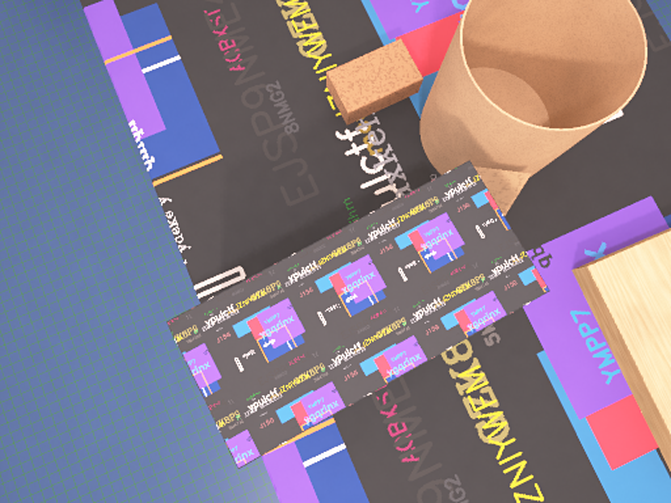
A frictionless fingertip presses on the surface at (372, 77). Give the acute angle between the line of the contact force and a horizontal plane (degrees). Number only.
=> 90
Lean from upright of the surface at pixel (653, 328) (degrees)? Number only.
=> 90
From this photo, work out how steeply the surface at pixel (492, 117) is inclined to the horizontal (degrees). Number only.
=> 90
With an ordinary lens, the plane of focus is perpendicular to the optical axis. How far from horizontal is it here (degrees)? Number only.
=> 9
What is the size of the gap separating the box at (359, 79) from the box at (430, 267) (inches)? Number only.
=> 4
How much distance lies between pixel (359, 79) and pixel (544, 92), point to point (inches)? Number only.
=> 7
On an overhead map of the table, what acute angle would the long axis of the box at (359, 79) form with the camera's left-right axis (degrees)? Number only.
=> 26
